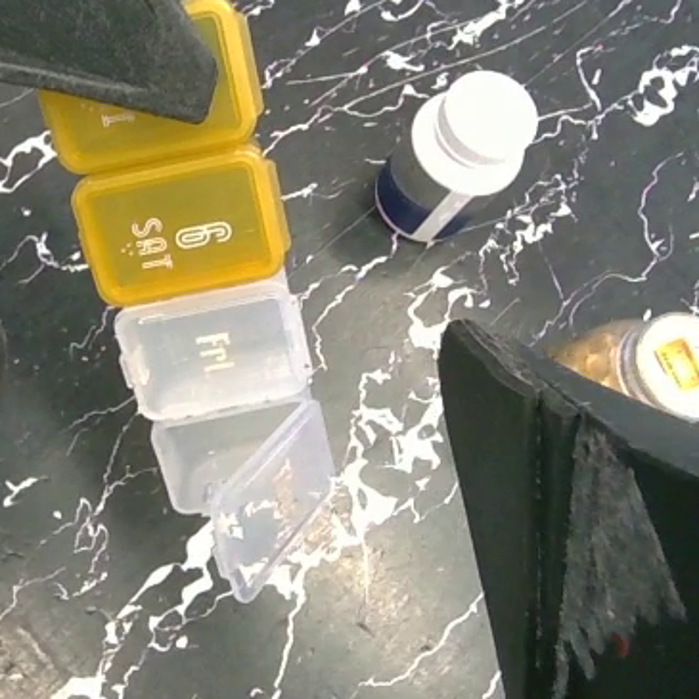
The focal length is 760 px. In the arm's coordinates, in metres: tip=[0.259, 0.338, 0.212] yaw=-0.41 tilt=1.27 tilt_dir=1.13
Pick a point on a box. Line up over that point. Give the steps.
Box: at (150, 232)
Spot straight below the gripper: (217, 348)
Offset right in the image ≈ -0.015 m
Offset up in the image ≈ 0.020 m
Image right, in the arm's axes = (cos(yaw), sin(yaw)) = (cos(-0.41), sin(-0.41)) = (0.917, -0.399)
Image up, in the arm's axes = (-sin(yaw), cos(yaw)) = (0.399, 0.917)
Move = offset right × image right + offset up × image up = -0.015 × (0.917, -0.399) + 0.020 × (0.399, 0.917) = (-0.006, 0.024) m
New position = tip + move = (0.259, 0.338) + (-0.006, 0.024) = (0.253, 0.362) m
Length of the move = √((-0.006)² + 0.024²) = 0.025 m
Lined up already (within 0.02 m)? 0.025 ≥ 0.02, so no
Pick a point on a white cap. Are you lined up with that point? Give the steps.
White cap: at (489, 112)
Spot straight below the gripper: (217, 348)
Offset right in the image ≈ 0.113 m
Offset up in the image ≈ 0.122 m
Image right, in the arm's axes = (cos(yaw), sin(yaw)) = (cos(-0.41), sin(-0.41)) = (0.917, -0.399)
Image up, in the arm's axes = (-sin(yaw), cos(yaw)) = (0.399, 0.917)
Move = offset right × image right + offset up × image up = 0.113 × (0.917, -0.399) + 0.122 × (0.399, 0.917) = (0.152, 0.067) m
New position = tip + move = (0.259, 0.338) + (0.152, 0.067) = (0.411, 0.405) m
Length of the move = √(0.152² + 0.067²) = 0.166 m
Lined up (within 0.02 m)? 0.166 ≥ 0.02, so no
